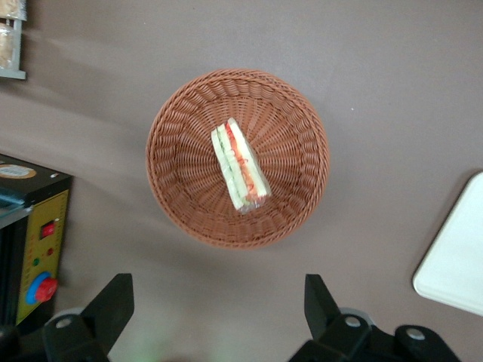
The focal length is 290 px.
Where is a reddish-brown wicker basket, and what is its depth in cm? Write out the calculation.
Location: (173, 151)
Edge pixels: (146, 158), (329, 158)
Span in the image = 329 - 146 = 183 px
Physical span ~ 29.2 cm
Depth = focal length * physical span / span in the image = 290 * 29.2 / 183 = 46.3 cm
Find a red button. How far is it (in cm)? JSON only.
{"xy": [48, 229], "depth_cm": 50.5}
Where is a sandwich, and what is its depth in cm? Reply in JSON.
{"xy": [240, 168], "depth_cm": 42.4}
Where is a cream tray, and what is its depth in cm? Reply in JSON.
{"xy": [456, 264], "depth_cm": 55.3}
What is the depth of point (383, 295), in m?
0.58
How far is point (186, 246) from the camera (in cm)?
57.1
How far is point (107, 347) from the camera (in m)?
0.12
